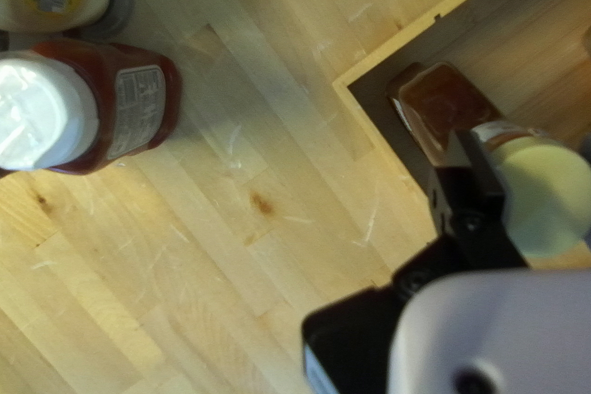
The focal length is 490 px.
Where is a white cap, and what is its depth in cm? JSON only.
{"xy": [28, 99], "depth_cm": 22.1}
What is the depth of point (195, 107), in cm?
37.2
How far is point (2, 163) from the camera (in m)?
0.226
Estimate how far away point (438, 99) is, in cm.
22.3
